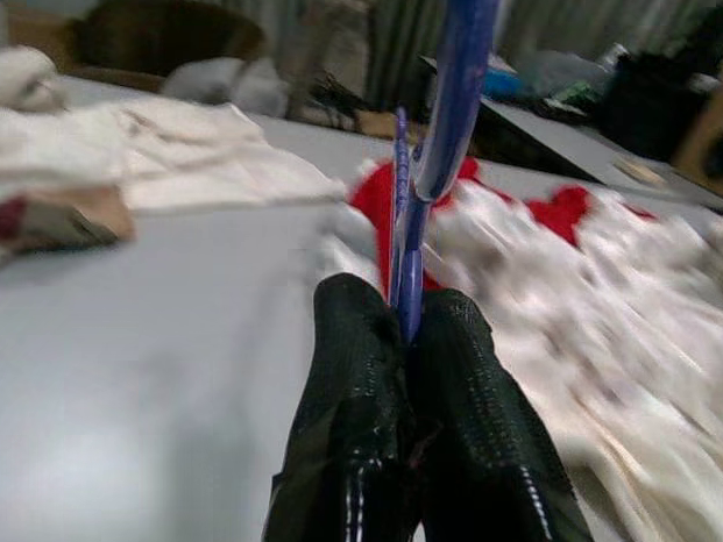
Question: What's the range from the camera to the point at (683, 485)?
[A] 41 centimeters [B] 15 centimeters [C] 24 centimeters [D] 68 centimeters
Answer: C

Question: What depth would a depth sensor at the camera report for the point at (18, 77)?
[A] 23 centimeters [B] 47 centimeters [C] 16 centimeters [D] 33 centimeters
Answer: B

Question: What distance is the point at (178, 482) from the camera at?
[A] 35 centimeters [B] 21 centimeters
Answer: B

Question: Which is the far one, the point at (703, 434) or the point at (184, 178)?
[A] the point at (703, 434) [B] the point at (184, 178)
Answer: B

Question: Tell me if the point at (593, 396) is nearer to the camera than 67 centimeters.
[A] No [B] Yes
Answer: B

Question: Let me check the distance from the point at (683, 485) to the point at (593, 396).
[A] 6 centimeters [B] 4 centimeters
Answer: A

